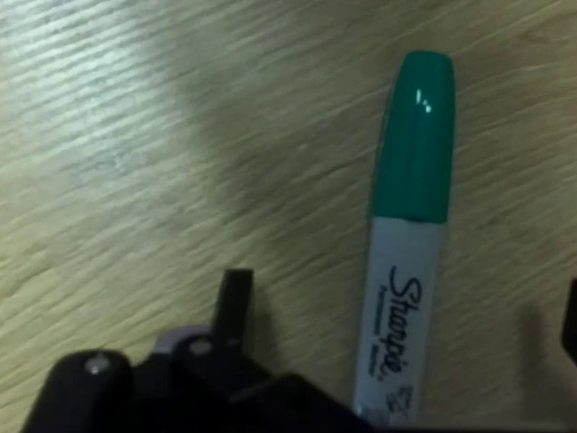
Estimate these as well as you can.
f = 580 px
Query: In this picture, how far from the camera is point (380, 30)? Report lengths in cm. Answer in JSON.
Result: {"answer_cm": 20.3}
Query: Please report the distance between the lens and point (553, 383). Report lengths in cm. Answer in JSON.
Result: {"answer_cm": 20.7}
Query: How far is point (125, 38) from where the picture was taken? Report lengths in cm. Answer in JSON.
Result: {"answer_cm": 19.4}
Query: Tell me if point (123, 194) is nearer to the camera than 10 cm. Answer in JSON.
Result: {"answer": false}
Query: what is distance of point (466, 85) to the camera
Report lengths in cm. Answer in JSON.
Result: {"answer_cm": 20.6}
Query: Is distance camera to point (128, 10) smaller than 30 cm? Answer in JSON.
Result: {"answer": true}
